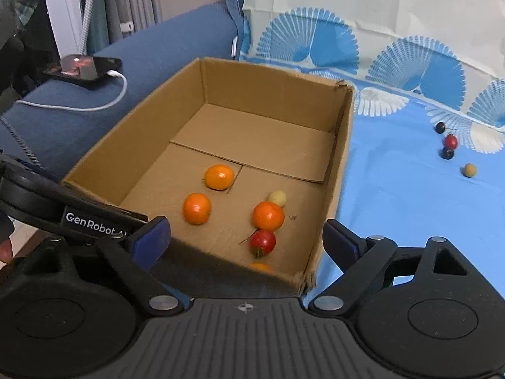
Input: Ignore everything else; how wide is the red cherry tomato located at column 262, row 241?
Output: 31 millimetres
Input: What is the direct line distance between the red berry located at column 450, row 142 and the red cherry tomato located at column 262, row 241?
Output: 461 millimetres
